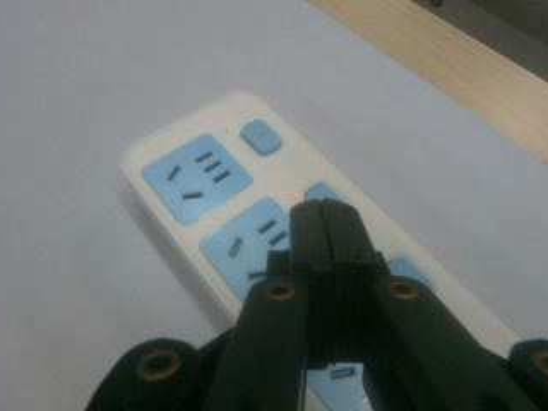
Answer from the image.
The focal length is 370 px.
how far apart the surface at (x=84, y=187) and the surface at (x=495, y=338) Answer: approx. 18.6 cm
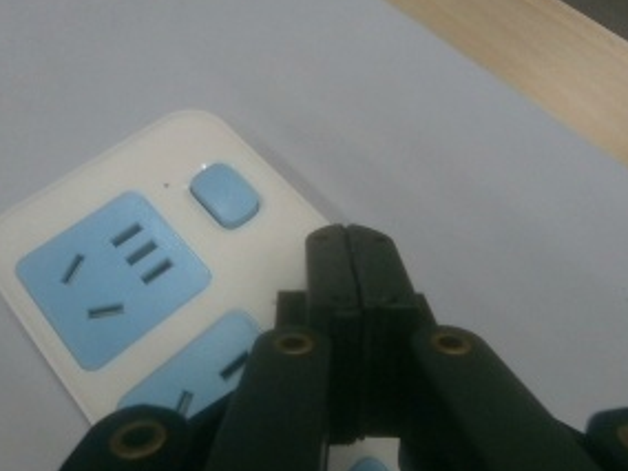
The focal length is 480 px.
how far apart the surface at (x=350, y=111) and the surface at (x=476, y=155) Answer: approx. 4.9 cm
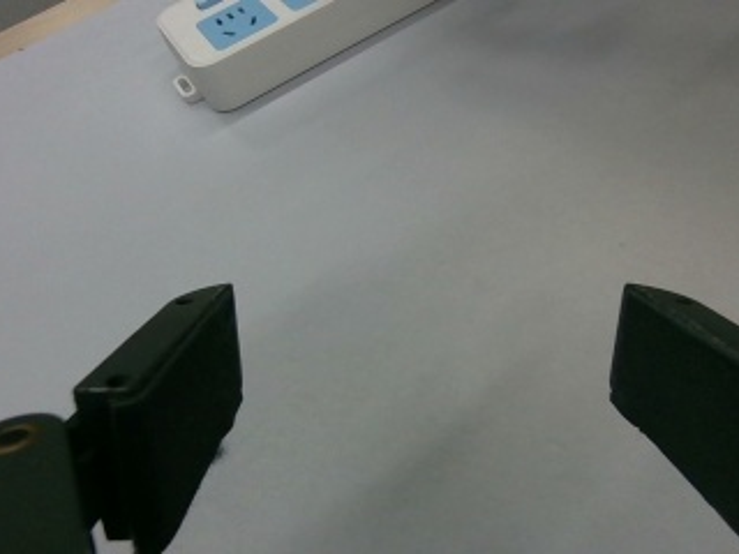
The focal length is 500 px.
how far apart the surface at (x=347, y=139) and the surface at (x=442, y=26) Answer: approx. 9.3 cm
